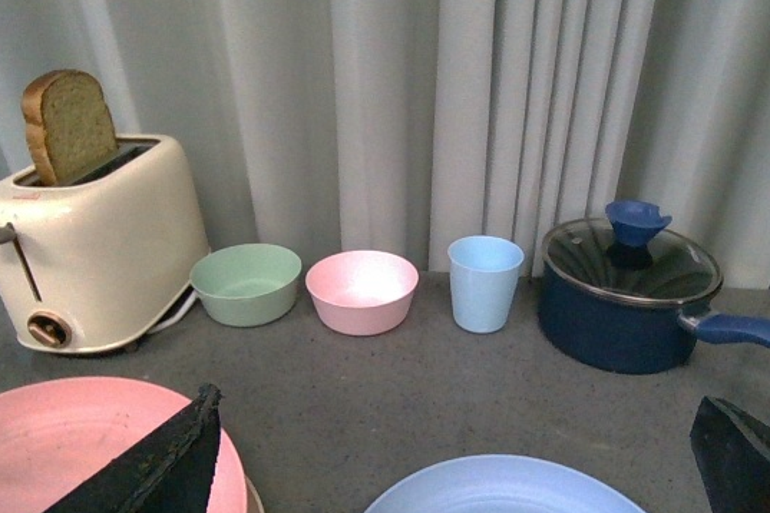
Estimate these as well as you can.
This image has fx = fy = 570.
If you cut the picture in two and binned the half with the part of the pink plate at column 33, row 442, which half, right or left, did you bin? Left
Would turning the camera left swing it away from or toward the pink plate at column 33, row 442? Toward
